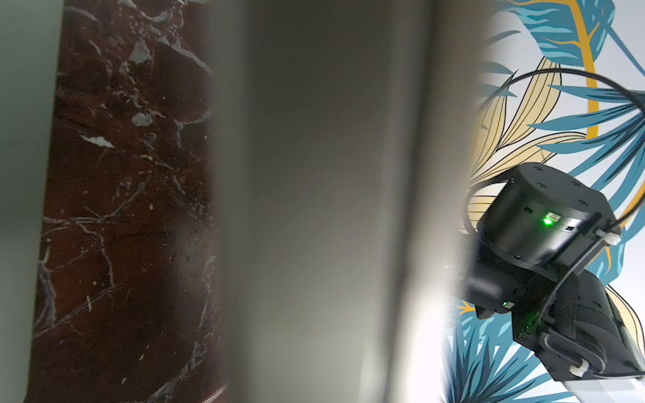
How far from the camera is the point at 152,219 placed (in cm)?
18.4

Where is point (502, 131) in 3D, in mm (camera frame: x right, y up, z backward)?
(359, 132, -710)

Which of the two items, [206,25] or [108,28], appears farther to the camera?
[206,25]

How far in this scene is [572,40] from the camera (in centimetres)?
66.9

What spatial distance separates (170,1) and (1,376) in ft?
0.63

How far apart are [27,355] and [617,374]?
401 mm

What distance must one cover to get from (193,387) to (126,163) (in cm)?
18.4

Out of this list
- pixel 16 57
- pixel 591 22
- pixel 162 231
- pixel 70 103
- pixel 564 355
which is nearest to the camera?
pixel 16 57

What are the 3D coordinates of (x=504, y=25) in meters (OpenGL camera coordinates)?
(0.354, 0.326, -0.702)

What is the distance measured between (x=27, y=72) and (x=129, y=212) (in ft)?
0.26

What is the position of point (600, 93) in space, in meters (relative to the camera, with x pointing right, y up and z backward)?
(0.497, 0.181, -0.659)

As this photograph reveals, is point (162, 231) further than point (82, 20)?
Yes

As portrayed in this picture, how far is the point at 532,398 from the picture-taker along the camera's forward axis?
714 mm

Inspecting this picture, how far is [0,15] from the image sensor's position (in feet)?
0.32

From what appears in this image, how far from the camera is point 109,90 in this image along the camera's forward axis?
0.483ft

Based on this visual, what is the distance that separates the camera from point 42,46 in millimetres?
109

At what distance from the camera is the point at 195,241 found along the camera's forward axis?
223 mm

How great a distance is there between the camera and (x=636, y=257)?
654 millimetres

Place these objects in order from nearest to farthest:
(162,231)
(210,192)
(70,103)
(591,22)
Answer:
(70,103)
(162,231)
(210,192)
(591,22)

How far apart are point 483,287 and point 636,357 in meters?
0.12

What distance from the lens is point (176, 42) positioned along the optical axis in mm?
181

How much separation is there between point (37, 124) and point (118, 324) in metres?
0.11

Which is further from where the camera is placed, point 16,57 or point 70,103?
point 70,103
